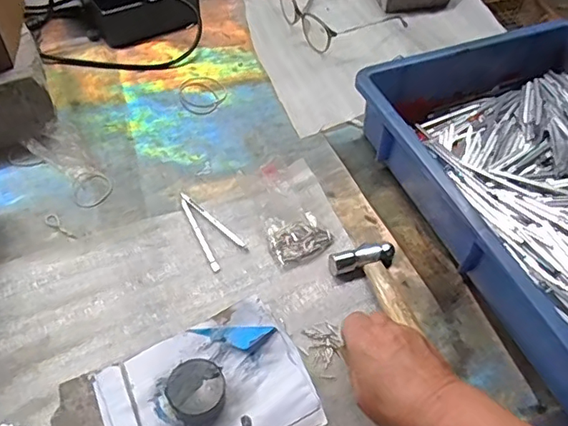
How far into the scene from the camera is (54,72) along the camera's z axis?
0.61m

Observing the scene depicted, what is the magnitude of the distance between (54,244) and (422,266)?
1.094 feet

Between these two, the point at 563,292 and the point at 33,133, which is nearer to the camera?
the point at 563,292

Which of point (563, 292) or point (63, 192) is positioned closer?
point (563, 292)

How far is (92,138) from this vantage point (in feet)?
1.84

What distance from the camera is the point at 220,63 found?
25.55 inches

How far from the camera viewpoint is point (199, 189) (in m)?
0.53

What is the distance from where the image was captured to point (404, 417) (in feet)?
1.14

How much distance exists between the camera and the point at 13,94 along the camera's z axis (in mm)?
505

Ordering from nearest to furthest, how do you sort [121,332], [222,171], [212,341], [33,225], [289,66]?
[212,341], [121,332], [33,225], [222,171], [289,66]

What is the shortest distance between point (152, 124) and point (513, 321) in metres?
0.41

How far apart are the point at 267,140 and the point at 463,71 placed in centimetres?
22.8

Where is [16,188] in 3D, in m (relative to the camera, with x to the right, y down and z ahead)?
(-0.261, -0.024, 0.518)

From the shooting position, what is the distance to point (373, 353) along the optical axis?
369 millimetres

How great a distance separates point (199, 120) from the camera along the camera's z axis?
1.934 ft

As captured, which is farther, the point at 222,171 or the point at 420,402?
the point at 222,171

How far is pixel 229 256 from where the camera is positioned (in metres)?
0.48

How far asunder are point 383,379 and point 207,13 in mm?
548

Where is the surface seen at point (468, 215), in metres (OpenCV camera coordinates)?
(0.151, 0.002, 0.433)

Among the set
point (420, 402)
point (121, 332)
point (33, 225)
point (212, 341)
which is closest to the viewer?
point (420, 402)

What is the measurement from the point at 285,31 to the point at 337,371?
0.45 m

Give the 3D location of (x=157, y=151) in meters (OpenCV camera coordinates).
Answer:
(-0.133, -0.064, 0.556)

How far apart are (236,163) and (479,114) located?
0.28 m
